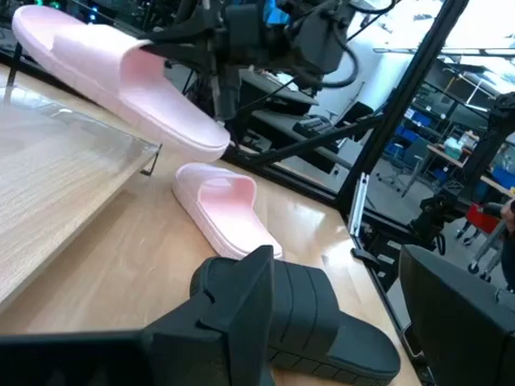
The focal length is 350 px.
[INFO] end effector lateral offset to the pink slide near x=91, y=55: left by 0.235 metres
[INFO] fingertip distance (the black slide near x=327, y=344): 0.213 metres
[INFO] wrist-cam vertical offset from the tool axis to the pink slide near x=91, y=55: up by 0.072 metres
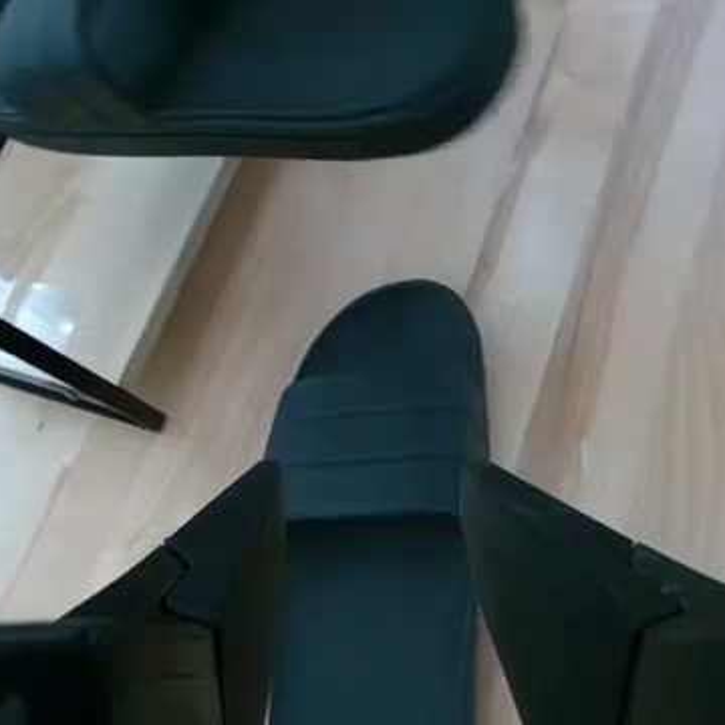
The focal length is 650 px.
[INFO] end effector lateral offset to the black slide near x=286, y=79: left by 0.019 metres
[INFO] wrist-cam vertical offset from the tool axis to the black slide near x=286, y=79: up by 0.073 metres
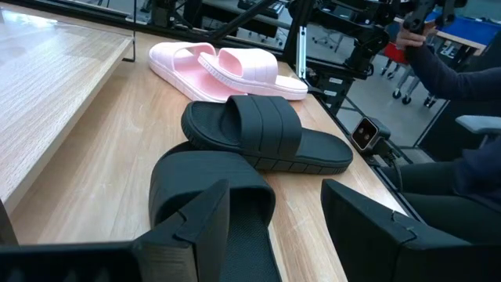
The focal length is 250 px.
[INFO] end effector lateral offset to the black slide near x=249, y=126: left by 0.014 metres
[INFO] wrist-cam vertical offset from the tool axis to the pink slide near x=174, y=63: up by 0.036 metres
